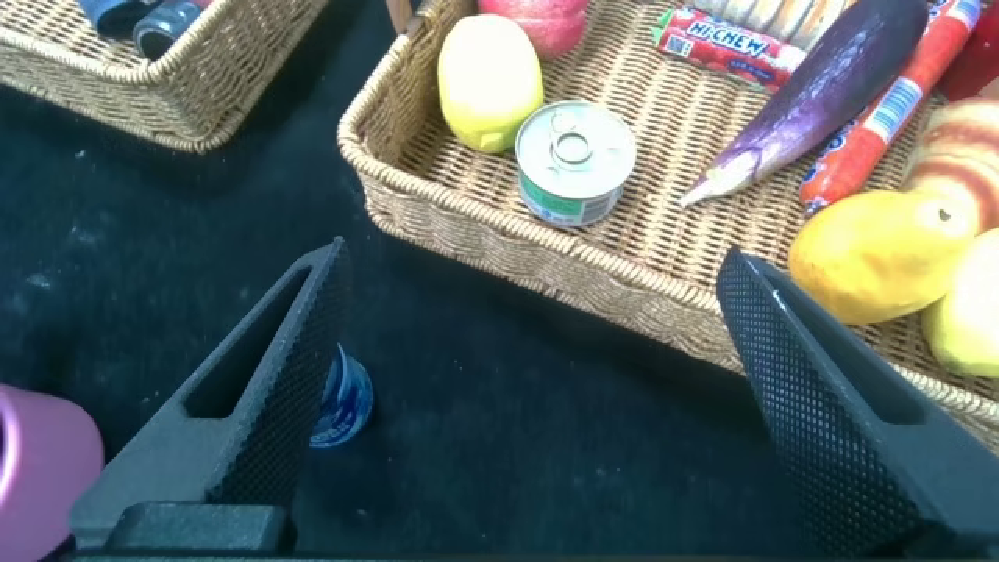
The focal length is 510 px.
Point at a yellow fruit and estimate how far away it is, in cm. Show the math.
Location: (879, 248)
Opposite edges: (865, 192), (906, 315)
Size in pixels = √((906 − 865)² + (315 − 192)²) = 130 px
Physical size ≈ 6.5 cm
Depth = focal length × physical size / size in pixels = 510 × 6.5 / 130 = 25.5 cm
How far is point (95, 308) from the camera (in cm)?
28.9
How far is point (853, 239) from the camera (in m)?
0.24
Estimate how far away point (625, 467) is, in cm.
25.8
